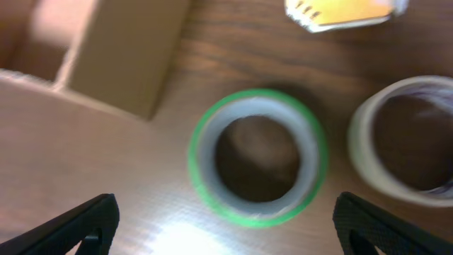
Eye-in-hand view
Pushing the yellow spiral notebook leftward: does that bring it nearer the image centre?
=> yes
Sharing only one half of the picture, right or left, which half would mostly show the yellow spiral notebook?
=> right
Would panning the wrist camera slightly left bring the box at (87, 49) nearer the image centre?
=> yes
